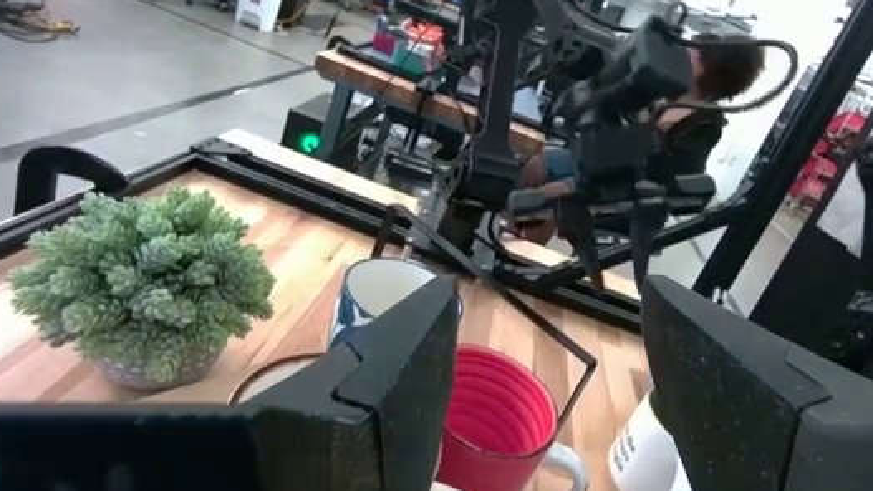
Looking down from my wrist, is the blue mug at (381,279) off to my left? yes
What is the remaining forward travel for the fingers to reach the spiky green potted plant at (143,286)? 20.7cm
From the jaws, how far left or right is the spiky green potted plant at (143,286)? left: 24.6cm
What distance along the pointing axis separates the jaws from the blue mug at (381,279)? 24.5cm
